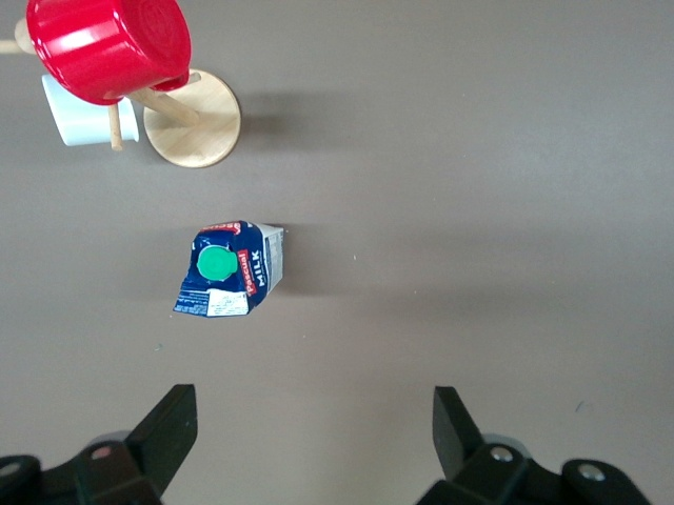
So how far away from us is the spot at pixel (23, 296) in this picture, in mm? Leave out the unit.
577

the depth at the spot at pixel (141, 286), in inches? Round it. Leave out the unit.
23

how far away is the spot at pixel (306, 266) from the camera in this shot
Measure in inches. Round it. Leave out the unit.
23

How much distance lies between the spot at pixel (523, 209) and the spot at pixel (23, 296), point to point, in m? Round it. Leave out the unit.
0.72

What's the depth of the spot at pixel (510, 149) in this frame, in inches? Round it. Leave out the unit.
22

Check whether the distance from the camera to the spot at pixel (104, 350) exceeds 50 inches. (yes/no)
no

